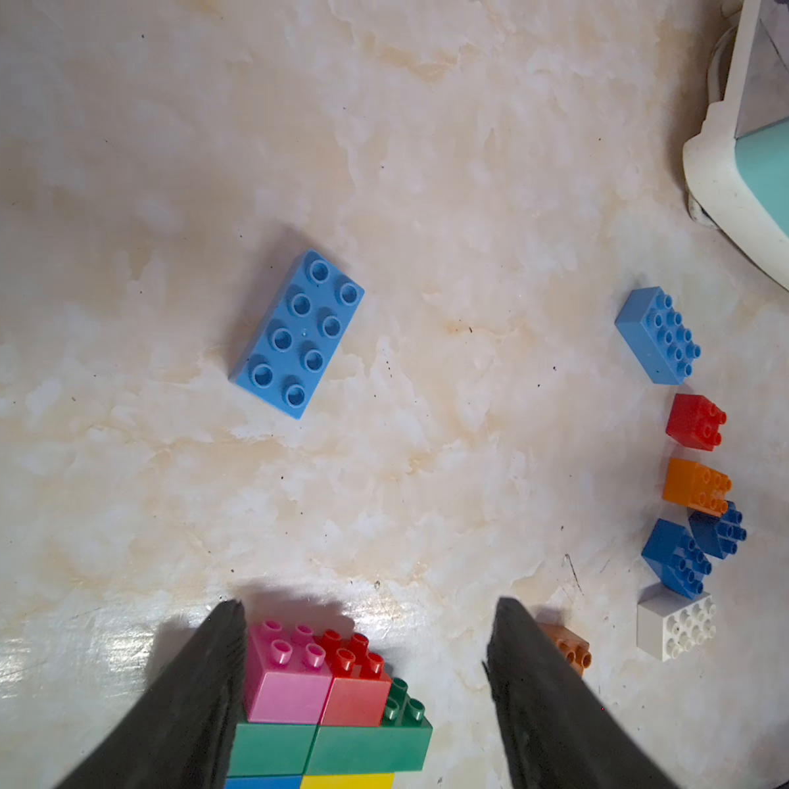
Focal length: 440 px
Operator: If the end effector should aim straight at the blue brick at pixel (x=286, y=359), what in-plane move is needed? Measure in meters. No need to be exact.
Robot: Left by 0.03 m, up by 0.01 m.
Operator: For the fingertips to meet the pink brick at pixel (x=286, y=675), what sideways, vertical and forward/back shift is required? Measure in meters. No need to be exact.
Robot: Left by 0.03 m, down by 0.09 m, forward by 0.05 m.
Operator: Left or right: which way must the jaws travel to line up with the long green brick at pixel (x=390, y=746)?
Robot: Right.
Operator: How far forward must the end effector still travel before its fingertips draw level with the long green brick at pixel (x=390, y=746)? Measure in meters. No need to be exact.
Robot: About 0.05 m.
Operator: Please report the left/right offset of the orange brick at pixel (x=697, y=486) from the gripper. Measure in meters. No need to be exact.
Robot: Right by 0.25 m.
Operator: vertical offset, wrist-cam image, gripper line to the long green brick at pixel (x=390, y=746)
Measure in meters. No need to be exact.
Robot: Down by 0.14 m.
Operator: In the approach direction, what's the distance between the fingertips and the blue brick at pixel (x=286, y=359)? Measure in meters. No need to be exact.
Robot: About 0.11 m.
